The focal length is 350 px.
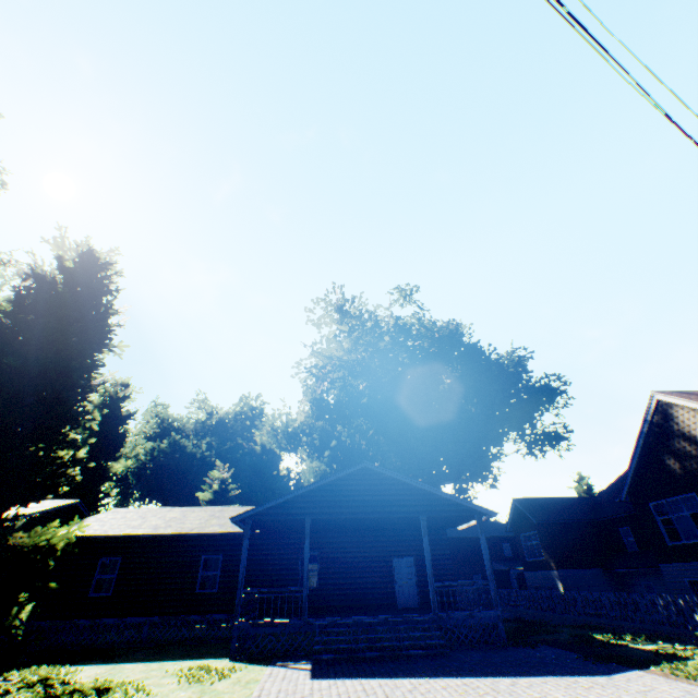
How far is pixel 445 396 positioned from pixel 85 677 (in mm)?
28616

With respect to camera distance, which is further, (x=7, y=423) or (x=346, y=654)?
(x=346, y=654)

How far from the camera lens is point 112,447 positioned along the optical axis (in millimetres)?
40281

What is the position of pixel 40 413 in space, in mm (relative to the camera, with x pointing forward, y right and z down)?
(10578, -9339, 1967)

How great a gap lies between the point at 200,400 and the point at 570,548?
6687cm

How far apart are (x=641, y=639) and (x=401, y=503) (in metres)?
10.2

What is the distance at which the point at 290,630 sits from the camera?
1284 centimetres

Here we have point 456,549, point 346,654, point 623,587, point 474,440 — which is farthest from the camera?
point 456,549

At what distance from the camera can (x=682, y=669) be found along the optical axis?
29.9 feet

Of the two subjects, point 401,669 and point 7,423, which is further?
point 401,669

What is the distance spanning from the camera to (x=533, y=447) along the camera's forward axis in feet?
122

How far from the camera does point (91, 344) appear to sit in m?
11.5

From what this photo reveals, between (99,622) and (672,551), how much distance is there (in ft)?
94.1

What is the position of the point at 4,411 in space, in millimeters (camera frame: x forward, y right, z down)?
(9359, -9228, 1682)

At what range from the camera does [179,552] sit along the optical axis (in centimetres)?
1806

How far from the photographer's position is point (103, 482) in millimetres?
38406

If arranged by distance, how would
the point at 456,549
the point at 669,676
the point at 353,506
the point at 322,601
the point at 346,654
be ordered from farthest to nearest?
the point at 456,549
the point at 322,601
the point at 353,506
the point at 346,654
the point at 669,676

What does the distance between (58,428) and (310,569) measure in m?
13.6

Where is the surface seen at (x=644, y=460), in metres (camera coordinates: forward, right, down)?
(19.89, 16.81, 6.37)

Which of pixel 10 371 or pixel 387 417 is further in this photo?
pixel 387 417

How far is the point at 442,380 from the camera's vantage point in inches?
1364

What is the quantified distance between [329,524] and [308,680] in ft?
23.5

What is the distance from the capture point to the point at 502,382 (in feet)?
118
